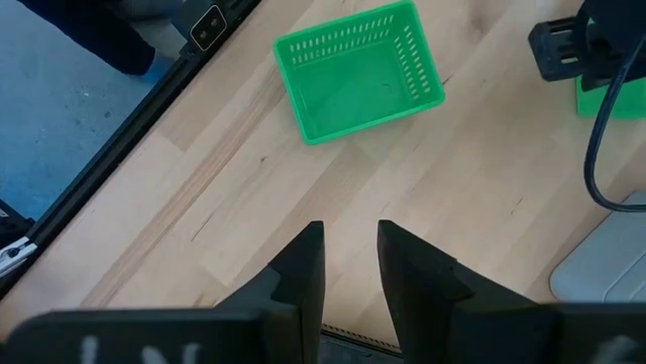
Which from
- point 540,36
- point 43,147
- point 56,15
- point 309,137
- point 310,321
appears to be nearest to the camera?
point 310,321

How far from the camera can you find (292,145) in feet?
1.276

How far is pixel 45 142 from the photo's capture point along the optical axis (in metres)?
1.153

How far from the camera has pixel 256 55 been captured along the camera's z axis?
0.393 meters

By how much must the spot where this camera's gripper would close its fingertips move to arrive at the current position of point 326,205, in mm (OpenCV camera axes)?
(-5, 10, 277)

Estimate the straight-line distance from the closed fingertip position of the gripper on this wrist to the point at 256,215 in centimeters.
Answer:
28.7

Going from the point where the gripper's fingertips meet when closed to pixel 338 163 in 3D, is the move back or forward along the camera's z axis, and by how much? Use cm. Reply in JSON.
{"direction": "forward", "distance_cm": 28.0}

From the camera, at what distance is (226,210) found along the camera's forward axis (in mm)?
381

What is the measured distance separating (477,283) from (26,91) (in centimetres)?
157.1

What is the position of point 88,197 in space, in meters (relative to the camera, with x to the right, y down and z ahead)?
(-0.275, 0.020, 0.383)

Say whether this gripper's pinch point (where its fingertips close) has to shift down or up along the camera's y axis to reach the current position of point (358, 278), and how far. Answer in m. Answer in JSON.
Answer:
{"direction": "down", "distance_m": 0.095}

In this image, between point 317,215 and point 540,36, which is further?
point 317,215

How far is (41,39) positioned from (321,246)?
1556 millimetres

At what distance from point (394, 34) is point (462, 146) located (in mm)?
156

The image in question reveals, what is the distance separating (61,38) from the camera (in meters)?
1.160

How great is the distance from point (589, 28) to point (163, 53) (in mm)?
1253

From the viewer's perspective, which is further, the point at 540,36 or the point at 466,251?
the point at 466,251

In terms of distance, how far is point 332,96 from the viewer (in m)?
0.392

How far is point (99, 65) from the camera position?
3.813 ft

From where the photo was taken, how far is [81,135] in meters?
1.159

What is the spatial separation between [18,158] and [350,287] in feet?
4.456

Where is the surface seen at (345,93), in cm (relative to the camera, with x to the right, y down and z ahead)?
(2.8, -10.4, 39.2)

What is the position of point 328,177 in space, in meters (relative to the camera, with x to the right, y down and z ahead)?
(0.008, -0.004, 0.388)

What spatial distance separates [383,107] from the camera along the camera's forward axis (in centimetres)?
39.3

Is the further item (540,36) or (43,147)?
(43,147)

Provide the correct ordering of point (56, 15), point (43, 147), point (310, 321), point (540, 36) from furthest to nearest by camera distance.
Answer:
1. point (43, 147)
2. point (56, 15)
3. point (540, 36)
4. point (310, 321)

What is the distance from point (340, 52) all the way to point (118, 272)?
36.4cm
